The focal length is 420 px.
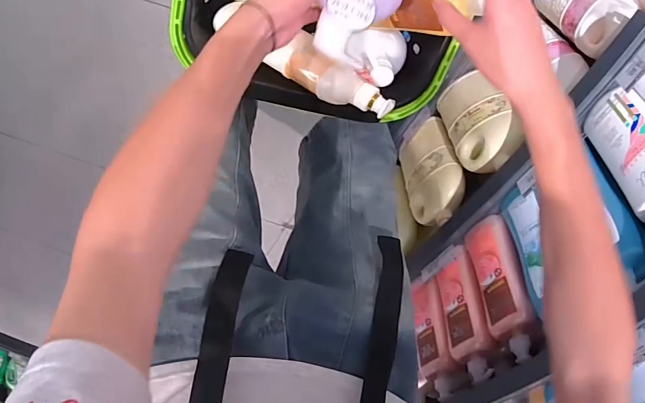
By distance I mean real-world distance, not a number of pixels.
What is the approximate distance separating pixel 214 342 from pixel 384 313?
19.5 centimetres

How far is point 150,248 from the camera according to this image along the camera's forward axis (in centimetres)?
25.1

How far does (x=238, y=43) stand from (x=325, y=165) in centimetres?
39.2

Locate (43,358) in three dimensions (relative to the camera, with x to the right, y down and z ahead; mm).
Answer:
(-143, 81, 168)

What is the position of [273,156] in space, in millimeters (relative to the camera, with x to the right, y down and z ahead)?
(-147, -139, 1257)

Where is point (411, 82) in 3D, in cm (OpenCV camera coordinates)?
(12.5, -16.7, 55.6)

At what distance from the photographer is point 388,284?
0.48 meters

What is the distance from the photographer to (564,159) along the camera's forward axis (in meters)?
0.27

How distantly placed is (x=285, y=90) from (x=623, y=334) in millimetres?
468

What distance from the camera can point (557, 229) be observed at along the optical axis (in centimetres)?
28.0

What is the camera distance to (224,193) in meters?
0.50

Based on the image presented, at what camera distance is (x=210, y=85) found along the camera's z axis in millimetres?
298

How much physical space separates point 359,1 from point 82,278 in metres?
0.32

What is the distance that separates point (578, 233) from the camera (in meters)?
0.27

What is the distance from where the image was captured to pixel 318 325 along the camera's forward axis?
451 mm

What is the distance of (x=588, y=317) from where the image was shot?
10.09 inches

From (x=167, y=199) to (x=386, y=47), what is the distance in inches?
15.12

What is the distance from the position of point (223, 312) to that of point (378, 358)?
173 millimetres
